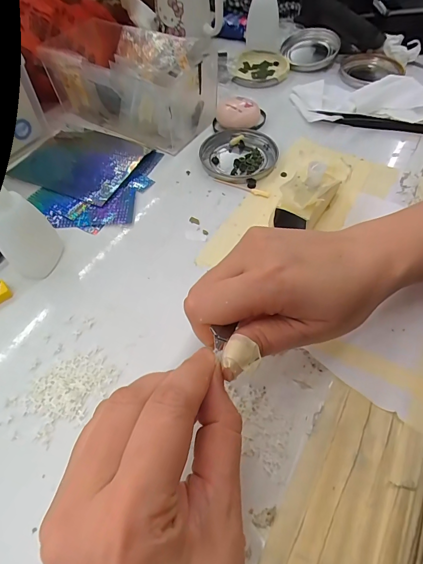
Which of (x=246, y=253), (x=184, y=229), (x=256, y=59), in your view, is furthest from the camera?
(x=256, y=59)

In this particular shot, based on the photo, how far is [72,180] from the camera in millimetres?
340

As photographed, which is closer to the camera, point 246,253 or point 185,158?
point 246,253

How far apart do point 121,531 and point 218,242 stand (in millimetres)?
228

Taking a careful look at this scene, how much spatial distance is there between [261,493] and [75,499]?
0.399ft

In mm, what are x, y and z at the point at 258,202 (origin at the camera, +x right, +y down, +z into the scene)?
(45, -76, 321)

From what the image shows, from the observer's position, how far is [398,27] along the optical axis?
1.506 feet

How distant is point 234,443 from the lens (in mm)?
141

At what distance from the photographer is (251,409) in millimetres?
216

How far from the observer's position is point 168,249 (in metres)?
0.294

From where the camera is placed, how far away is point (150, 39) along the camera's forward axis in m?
0.367

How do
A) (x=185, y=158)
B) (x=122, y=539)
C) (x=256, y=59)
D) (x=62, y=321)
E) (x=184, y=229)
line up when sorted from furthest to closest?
(x=256, y=59) → (x=185, y=158) → (x=184, y=229) → (x=62, y=321) → (x=122, y=539)

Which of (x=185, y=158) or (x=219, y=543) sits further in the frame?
(x=185, y=158)

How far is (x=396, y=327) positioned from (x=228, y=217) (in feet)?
0.538

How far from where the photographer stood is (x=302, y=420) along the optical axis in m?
0.213

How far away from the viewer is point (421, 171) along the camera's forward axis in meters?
0.339

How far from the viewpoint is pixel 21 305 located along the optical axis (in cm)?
26.9

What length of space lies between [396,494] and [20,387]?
0.238 metres

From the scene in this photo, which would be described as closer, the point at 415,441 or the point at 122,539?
the point at 122,539

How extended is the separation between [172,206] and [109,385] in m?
0.174

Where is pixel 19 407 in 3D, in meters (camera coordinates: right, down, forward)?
(-0.126, 0.082, 0.222)

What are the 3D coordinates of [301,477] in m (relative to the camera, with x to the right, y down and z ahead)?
(0.052, 0.112, 0.194)

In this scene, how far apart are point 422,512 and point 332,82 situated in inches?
18.06
